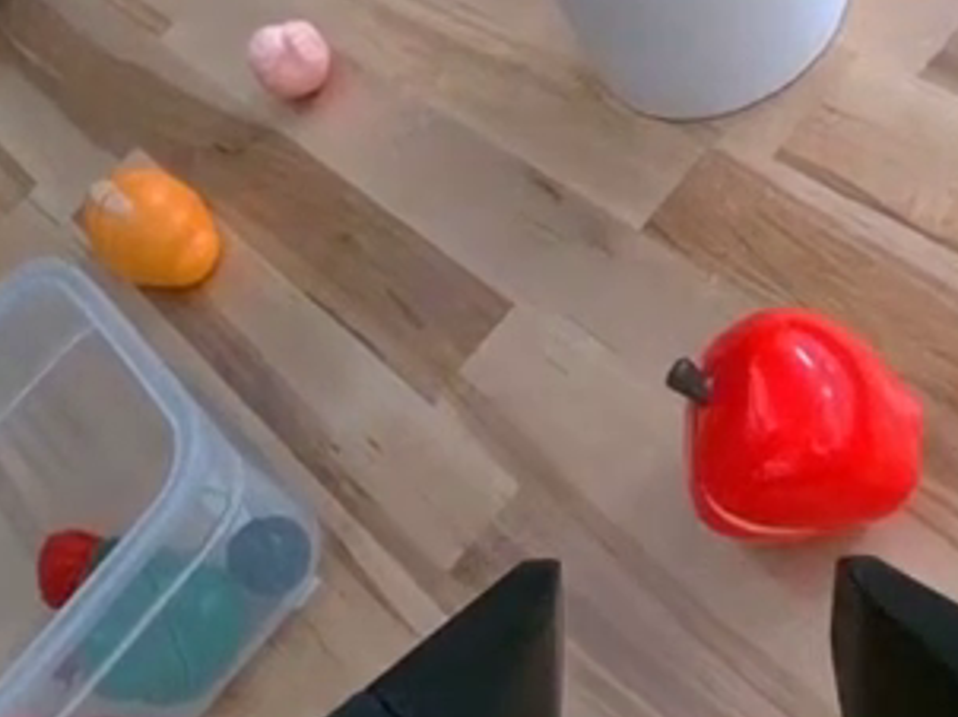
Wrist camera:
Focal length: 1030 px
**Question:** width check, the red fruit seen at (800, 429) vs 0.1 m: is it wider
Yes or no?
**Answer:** no

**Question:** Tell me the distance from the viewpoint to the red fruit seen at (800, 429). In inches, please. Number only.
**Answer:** 9.4

